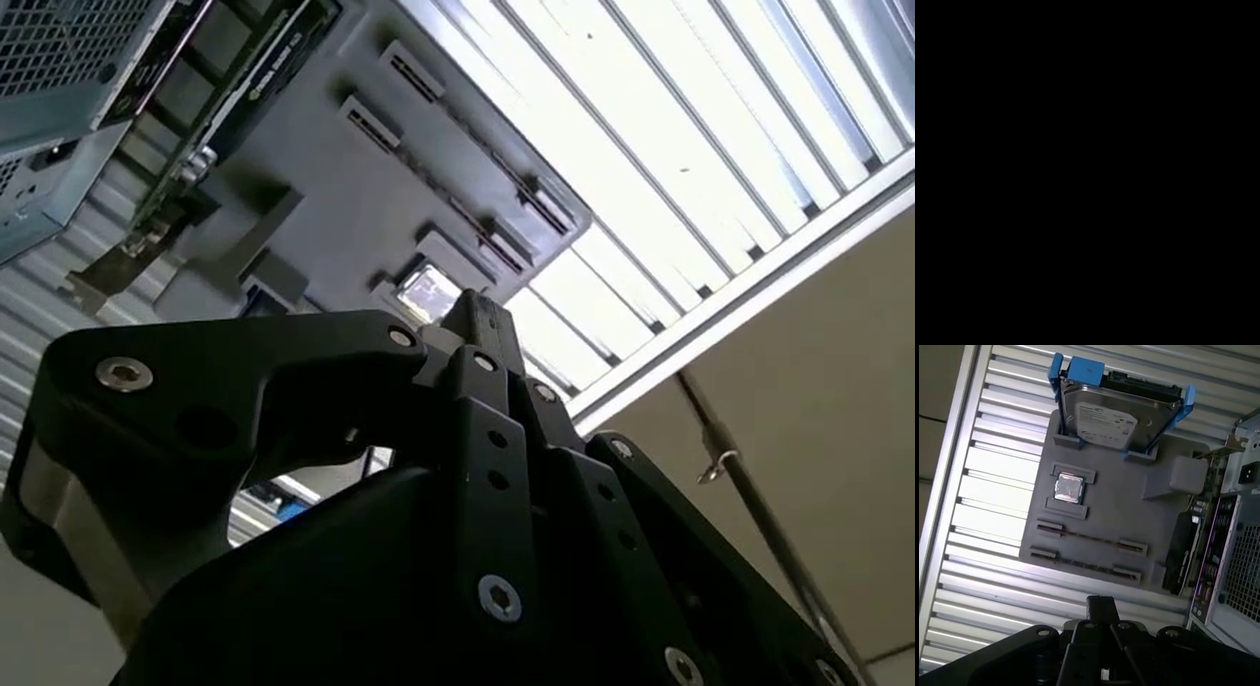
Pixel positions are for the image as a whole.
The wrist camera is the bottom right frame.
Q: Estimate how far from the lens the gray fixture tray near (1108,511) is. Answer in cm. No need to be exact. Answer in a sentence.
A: Along the camera's viewing axis, the gray fixture tray near (1108,511) is 37 cm out.
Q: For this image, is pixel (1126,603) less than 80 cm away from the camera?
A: Yes
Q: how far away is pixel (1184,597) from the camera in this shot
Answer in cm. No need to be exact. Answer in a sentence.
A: Pixel (1184,597) appears at a camera distance of 38 cm.
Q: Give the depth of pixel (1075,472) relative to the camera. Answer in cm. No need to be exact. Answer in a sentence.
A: In camera coordinates, pixel (1075,472) has a depth of 36 cm.
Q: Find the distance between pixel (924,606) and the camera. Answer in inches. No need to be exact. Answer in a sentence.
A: Seen from the camera, pixel (924,606) lies at a depth of 15 in.
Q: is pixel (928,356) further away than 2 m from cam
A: No
